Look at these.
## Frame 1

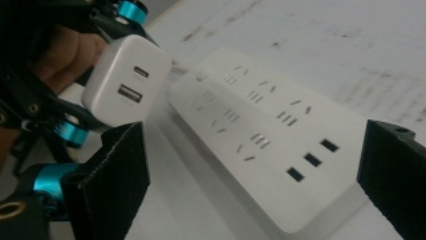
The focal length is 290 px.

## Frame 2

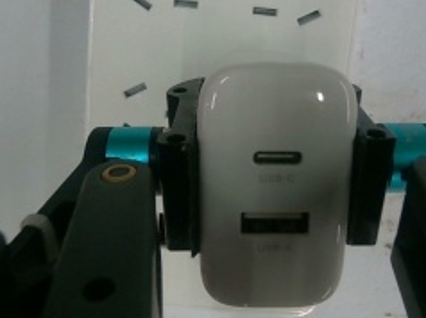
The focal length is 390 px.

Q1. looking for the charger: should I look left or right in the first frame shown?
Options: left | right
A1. left

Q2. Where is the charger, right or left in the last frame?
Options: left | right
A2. right

